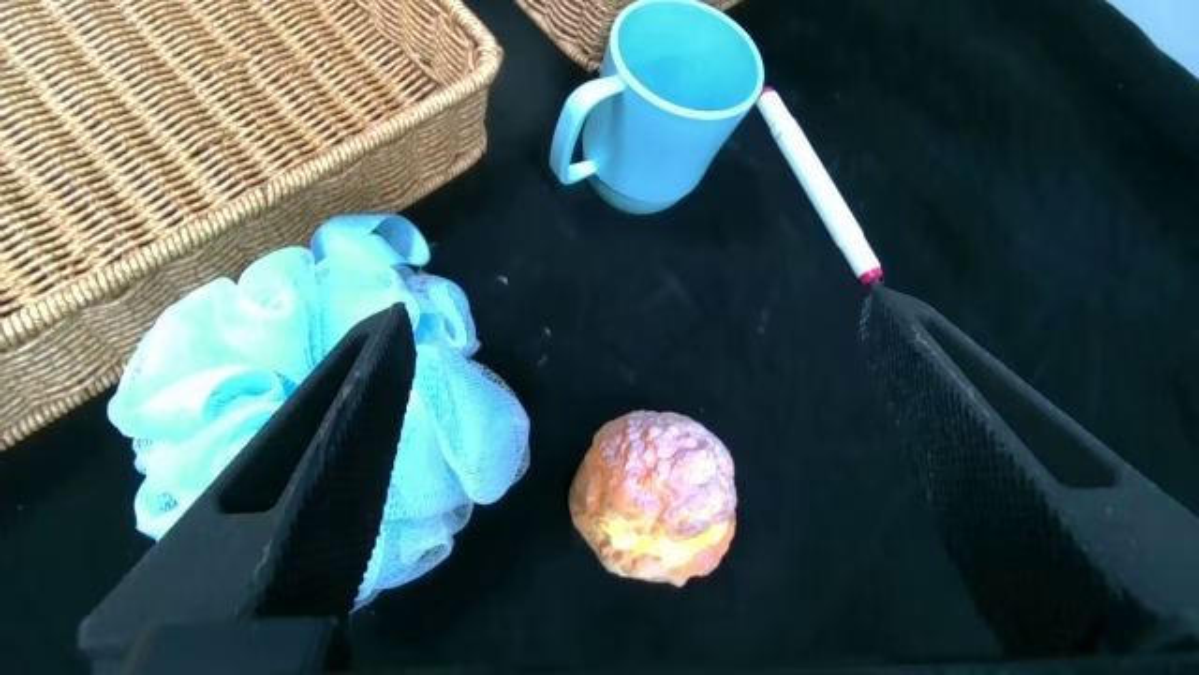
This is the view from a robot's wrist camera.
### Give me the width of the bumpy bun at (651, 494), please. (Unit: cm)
7.4 centimetres

